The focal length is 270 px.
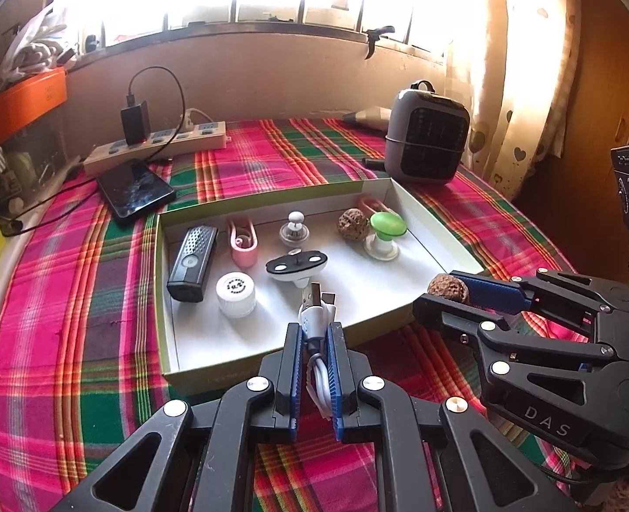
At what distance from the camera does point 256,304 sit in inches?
7.56

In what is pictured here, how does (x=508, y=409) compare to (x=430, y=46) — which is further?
(x=430, y=46)

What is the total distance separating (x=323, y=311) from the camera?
0.121 meters

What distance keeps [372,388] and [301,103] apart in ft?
1.985

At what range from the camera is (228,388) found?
144mm

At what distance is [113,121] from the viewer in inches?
15.41

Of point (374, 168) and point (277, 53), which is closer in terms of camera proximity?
point (374, 168)

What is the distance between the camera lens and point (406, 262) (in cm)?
24.2

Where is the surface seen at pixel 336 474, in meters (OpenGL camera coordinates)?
(0.012, -0.123, -0.114)

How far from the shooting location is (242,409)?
65 mm

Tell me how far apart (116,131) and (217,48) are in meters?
0.268

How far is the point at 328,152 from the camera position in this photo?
1.340ft

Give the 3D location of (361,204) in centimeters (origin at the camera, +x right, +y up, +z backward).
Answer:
(4.9, 5.4, -27.3)

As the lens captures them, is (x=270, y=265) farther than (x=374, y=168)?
No

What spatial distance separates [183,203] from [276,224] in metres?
0.112

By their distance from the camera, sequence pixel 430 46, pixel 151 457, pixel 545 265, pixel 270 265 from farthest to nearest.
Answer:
pixel 430 46, pixel 545 265, pixel 270 265, pixel 151 457

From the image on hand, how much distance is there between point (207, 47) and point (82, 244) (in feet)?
1.436

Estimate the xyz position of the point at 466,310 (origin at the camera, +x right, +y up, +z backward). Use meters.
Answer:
(0.075, -0.026, -0.115)

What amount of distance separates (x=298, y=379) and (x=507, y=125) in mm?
971

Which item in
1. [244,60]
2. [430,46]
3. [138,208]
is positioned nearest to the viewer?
[138,208]

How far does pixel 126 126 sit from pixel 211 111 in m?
0.208

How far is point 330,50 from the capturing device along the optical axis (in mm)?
466

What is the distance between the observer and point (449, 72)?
1.487 feet
